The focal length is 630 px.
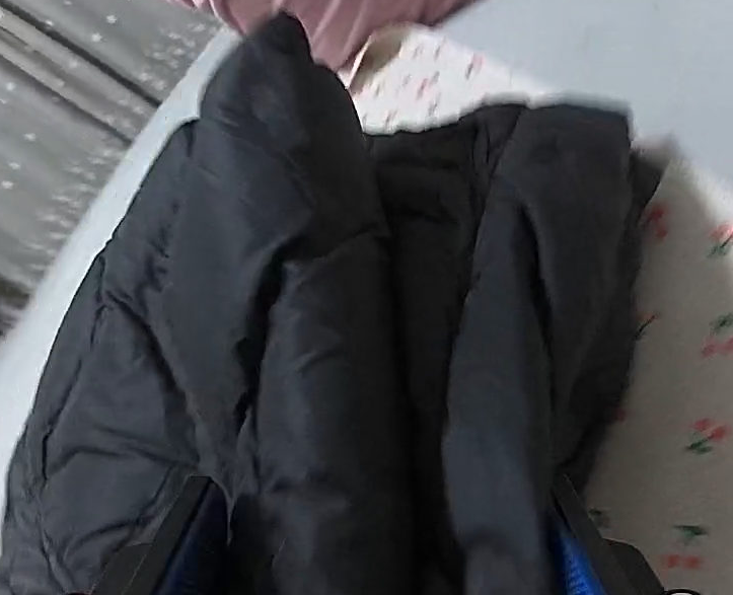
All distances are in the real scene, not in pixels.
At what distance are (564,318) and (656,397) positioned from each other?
72 mm

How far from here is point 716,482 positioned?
0.148m

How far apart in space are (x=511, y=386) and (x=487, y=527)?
0.026 metres

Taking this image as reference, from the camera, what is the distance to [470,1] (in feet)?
1.343

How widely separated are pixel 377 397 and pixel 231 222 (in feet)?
0.167

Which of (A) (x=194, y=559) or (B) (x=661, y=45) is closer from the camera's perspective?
(A) (x=194, y=559)

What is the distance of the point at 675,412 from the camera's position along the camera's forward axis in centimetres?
16.8

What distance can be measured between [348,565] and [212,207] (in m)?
0.085

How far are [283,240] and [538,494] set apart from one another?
69 millimetres

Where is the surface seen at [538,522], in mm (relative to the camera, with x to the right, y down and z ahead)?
(28, 37, 96)

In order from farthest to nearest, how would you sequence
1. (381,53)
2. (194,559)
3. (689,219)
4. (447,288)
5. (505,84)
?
1. (381,53)
2. (505,84)
3. (689,219)
4. (447,288)
5. (194,559)

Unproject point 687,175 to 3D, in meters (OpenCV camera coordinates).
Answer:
(0.116, -0.045, 0.203)

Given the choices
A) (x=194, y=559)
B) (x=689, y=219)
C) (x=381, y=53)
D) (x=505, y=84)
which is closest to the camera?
(x=194, y=559)

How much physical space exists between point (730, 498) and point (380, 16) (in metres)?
0.416

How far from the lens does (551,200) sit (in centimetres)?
14.1

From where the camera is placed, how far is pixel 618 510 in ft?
0.545

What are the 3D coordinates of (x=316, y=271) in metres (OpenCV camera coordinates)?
(-0.010, -0.005, 0.126)

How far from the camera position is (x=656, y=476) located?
0.163 m

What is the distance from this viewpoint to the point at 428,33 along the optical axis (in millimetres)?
430

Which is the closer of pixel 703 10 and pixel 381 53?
pixel 703 10

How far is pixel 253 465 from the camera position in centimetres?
11.3

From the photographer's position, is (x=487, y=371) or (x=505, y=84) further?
(x=505, y=84)

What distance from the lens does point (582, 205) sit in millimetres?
143
